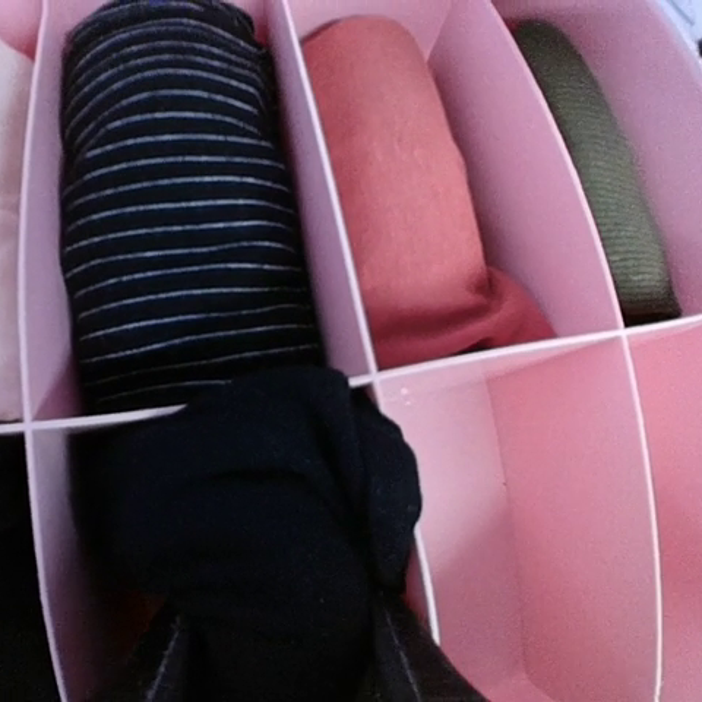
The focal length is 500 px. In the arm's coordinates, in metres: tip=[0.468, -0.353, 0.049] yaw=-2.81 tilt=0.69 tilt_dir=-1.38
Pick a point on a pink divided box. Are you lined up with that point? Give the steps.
Pink divided box: pixel (553, 512)
Spot straight below the gripper: (287, 596)
Gap right in the picture ≈ 0.080 m
Gap up in the picture ≈ 0.011 m
Picture right, in the arm's axes = (cos(yaw), sin(yaw)) = (cos(-2.81), sin(-2.81)) = (-0.946, -0.326)
Picture up, in the arm's axes = (-sin(yaw), cos(yaw)) = (0.326, -0.946)
Move = gap right × picture right + gap up × picture up = 0.080 × (-0.946, -0.326) + 0.011 × (0.326, -0.946) = (-0.072, -0.036) m
Goal = tip + move = (0.468, -0.353) + (-0.072, -0.036) = (0.396, -0.389) m
Length of the move = √((-0.072)² + (-0.036)²) = 0.080 m
Lined up (within 0.02 m)? 0.080 ≥ 0.02, so no
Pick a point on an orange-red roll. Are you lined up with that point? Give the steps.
Orange-red roll: pixel (407, 190)
Spot straight below the gripper: (287, 596)
Gap right in the picture ≈ 0.029 m
Gap up in the picture ≈ 0.090 m
Picture right, in the arm's axes = (cos(yaw), sin(yaw)) = (cos(-2.81), sin(-2.81)) = (-0.946, -0.326)
Picture up, in the arm's axes = (-sin(yaw), cos(yaw)) = (0.326, -0.946)
Move = gap right × picture right + gap up × picture up = 0.029 × (-0.946, -0.326) + 0.090 × (0.326, -0.946) = (0.002, -0.095) m
Goal = tip + move = (0.468, -0.353) + (0.002, -0.095) = (0.470, -0.448) m
Length of the move = √(0.002² + (-0.095)²) = 0.095 m
Lined up (within 0.02 m)? 0.095 ≥ 0.02, so no
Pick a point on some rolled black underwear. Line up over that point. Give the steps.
Rolled black underwear: pixel (261, 512)
Spot straight below the gripper: (287, 596)
Gap right in the picture ≈ -0.006 m
Gap up in the picture ≈ 0.020 m
Picture right, in the arm's axes = (cos(yaw), sin(yaw)) = (cos(-2.81), sin(-2.81)) = (-0.946, -0.326)
Picture up, in the arm's axes = (-sin(yaw), cos(yaw)) = (0.326, -0.946)
Move = gap right × picture right + gap up × picture up = -0.006 × (-0.946, -0.326) + 0.020 × (0.326, -0.946) = (0.012, -0.017) m
Goal = tip + move = (0.468, -0.353) + (0.012, -0.017) = (0.480, -0.370) m
Length of the move = √(0.012² + (-0.017)²) = 0.021 m
Already lined up (within 0.02 m)? 0.021 ≥ 0.02, so no
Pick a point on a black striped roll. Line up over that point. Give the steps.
Black striped roll: pixel (187, 205)
Spot straight below the gripper: (287, 596)
Gap right in the picture ≈ -0.021 m
Gap up in the picture ≈ 0.078 m
Picture right, in the arm's axes = (cos(yaw), sin(yaw)) = (cos(-2.81), sin(-2.81)) = (-0.946, -0.326)
Picture up, in the arm's axes = (-sin(yaw), cos(yaw)) = (0.326, -0.946)
Move = gap right × picture right + gap up × picture up = -0.021 × (-0.946, -0.326) + 0.078 × (0.326, -0.946) = (0.045, -0.067) m
Goal = tip + move = (0.468, -0.353) + (0.045, -0.067) = (0.513, -0.420) m
Length of the move = √(0.045² + (-0.067)²) = 0.081 m
Already lined up (within 0.02 m)? 0.081 ≥ 0.02, so no
